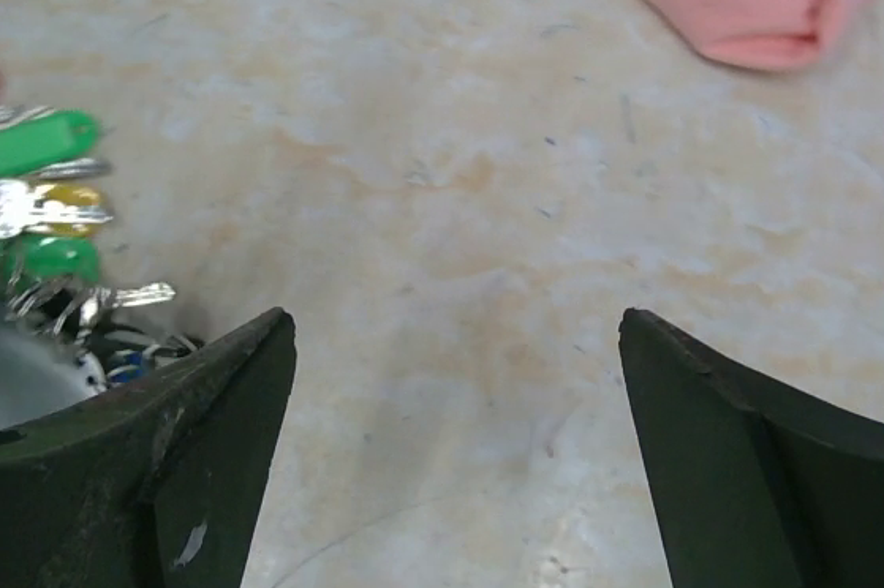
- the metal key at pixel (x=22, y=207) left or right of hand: left
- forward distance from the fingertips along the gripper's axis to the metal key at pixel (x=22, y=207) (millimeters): 91
